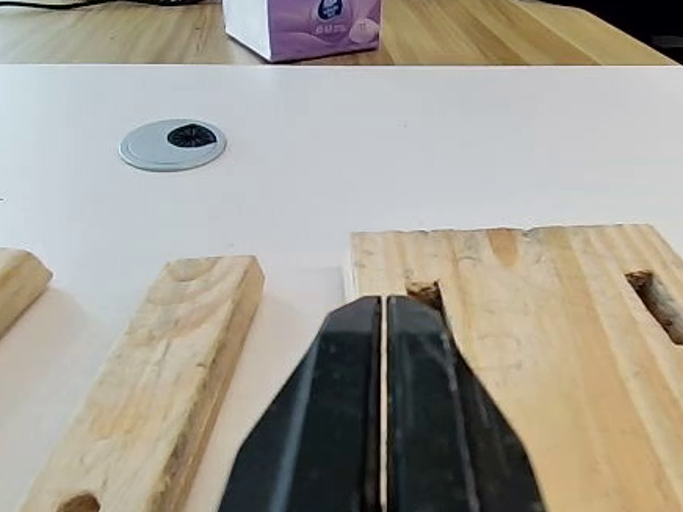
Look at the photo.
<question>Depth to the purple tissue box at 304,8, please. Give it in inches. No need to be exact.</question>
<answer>17 in</answer>
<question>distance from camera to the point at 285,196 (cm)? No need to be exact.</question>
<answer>26 cm</answer>
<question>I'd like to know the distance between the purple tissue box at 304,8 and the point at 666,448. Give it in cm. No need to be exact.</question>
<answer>43 cm</answer>
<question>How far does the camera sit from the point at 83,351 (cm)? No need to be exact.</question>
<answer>18 cm</answer>
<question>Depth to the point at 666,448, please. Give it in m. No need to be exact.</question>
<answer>0.13 m</answer>
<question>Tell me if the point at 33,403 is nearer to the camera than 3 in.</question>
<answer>nope</answer>
